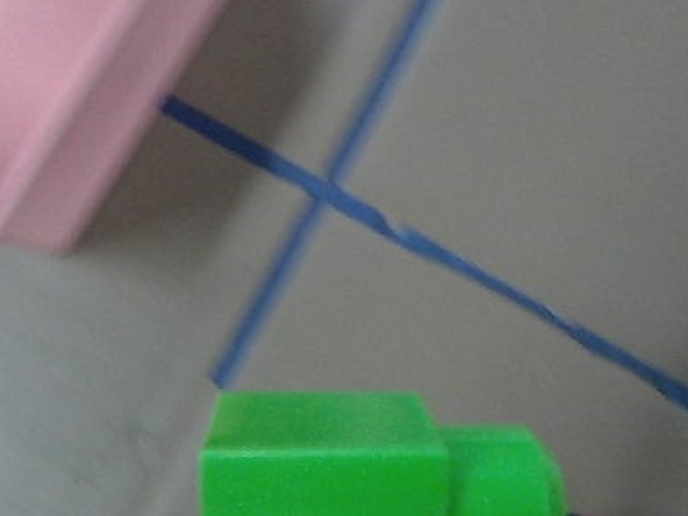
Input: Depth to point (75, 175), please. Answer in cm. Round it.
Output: ~34 centimetres.
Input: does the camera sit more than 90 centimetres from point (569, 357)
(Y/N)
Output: N.
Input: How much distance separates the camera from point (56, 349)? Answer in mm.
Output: ~384 millimetres.
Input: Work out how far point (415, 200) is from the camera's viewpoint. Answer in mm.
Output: ~398 millimetres.
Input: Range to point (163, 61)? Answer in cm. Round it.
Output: ~37 centimetres.
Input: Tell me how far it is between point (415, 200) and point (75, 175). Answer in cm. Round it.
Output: ~16 centimetres.
